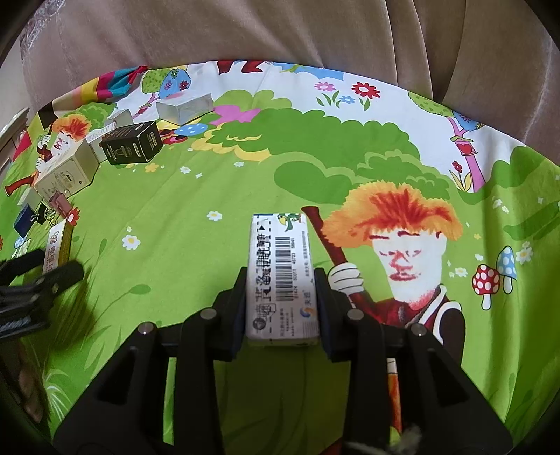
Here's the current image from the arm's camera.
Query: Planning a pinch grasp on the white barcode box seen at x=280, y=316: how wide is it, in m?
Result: Roughly 0.032 metres.
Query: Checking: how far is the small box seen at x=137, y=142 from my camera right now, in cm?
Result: I'd estimate 19.5 centimetres.
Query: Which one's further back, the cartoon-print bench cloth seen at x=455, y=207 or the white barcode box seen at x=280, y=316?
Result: Probably the cartoon-print bench cloth.
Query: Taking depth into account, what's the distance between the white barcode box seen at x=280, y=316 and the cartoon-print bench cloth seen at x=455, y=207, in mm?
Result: Around 186 millimetres.
